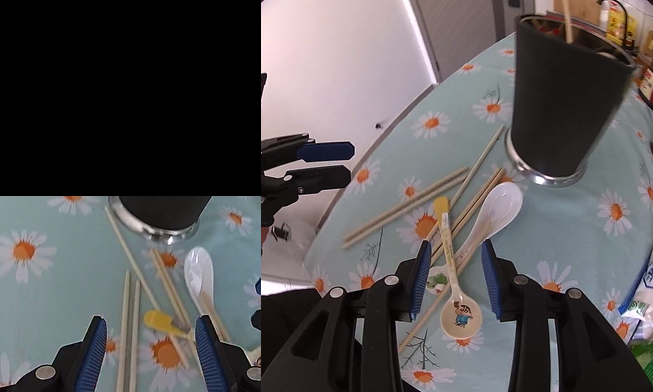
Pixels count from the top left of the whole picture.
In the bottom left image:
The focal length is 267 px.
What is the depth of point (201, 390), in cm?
20.6
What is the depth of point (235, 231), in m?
0.36
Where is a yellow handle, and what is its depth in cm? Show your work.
Location: (162, 320)
Edges: (143, 315), (180, 329)
Size in pixels = √((180 - 143)² + (329 - 315)²) = 40 px
Actual size ≈ 3.5 cm
Distance from the camera = focal length · actual size / size in pixels = 267 · 3.5 / 40 = 23.4 cm
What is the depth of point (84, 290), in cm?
22.8
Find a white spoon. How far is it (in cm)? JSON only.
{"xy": [199, 270], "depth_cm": 26.1}
